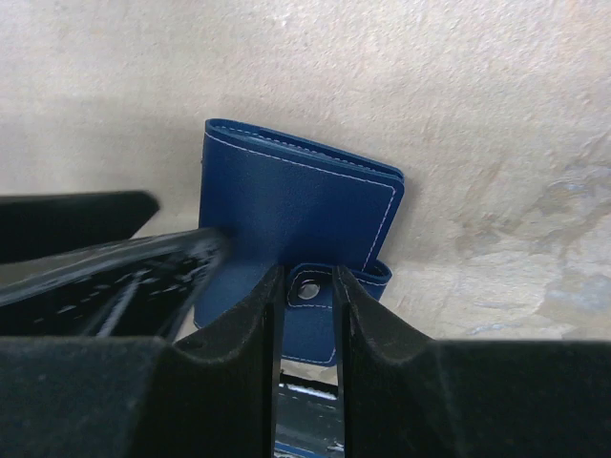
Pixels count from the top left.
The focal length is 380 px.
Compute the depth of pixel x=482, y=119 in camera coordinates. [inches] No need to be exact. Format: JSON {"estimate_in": 5}
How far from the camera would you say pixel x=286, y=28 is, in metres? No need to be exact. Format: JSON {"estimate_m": 0.13}
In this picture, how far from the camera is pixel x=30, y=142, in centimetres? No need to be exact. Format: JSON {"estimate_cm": 19}
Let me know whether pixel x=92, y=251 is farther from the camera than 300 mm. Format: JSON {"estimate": false}
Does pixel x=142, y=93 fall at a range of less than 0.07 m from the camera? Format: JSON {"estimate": false}
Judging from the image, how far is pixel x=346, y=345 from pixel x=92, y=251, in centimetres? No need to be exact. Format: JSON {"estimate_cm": 8}
